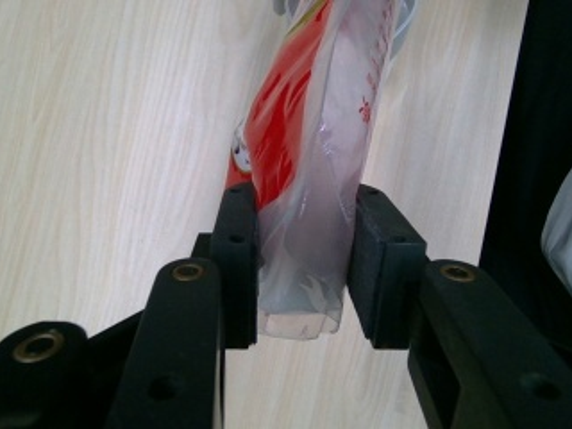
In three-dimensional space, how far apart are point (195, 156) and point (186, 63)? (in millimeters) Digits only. 91
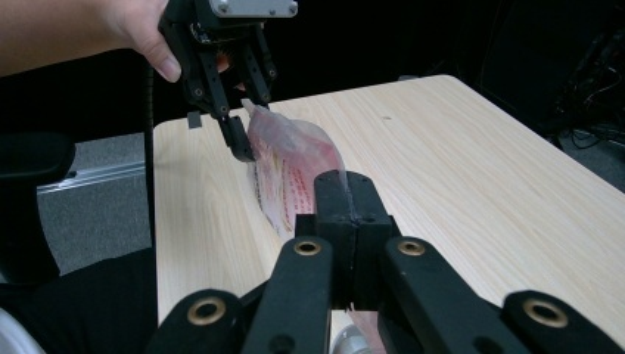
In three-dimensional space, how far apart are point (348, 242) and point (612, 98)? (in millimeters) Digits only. 2076
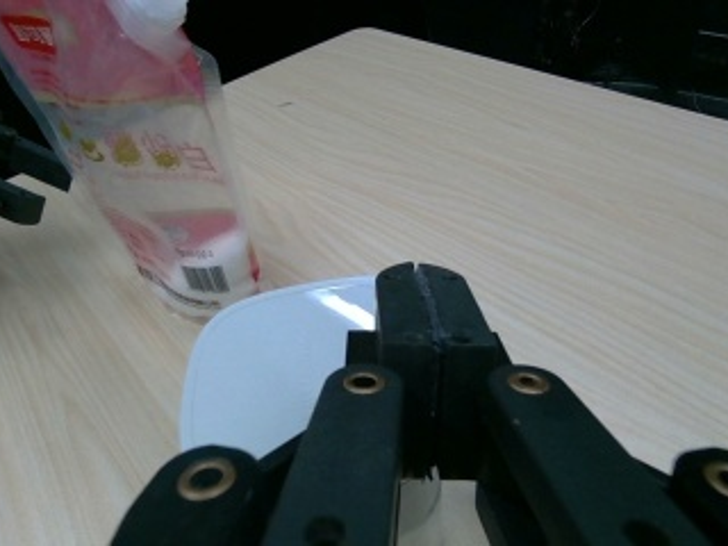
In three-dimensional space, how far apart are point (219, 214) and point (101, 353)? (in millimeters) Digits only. 128
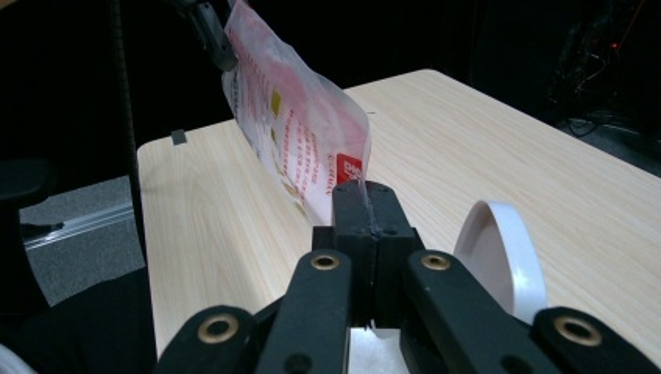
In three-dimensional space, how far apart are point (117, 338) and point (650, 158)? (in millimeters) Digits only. 1970
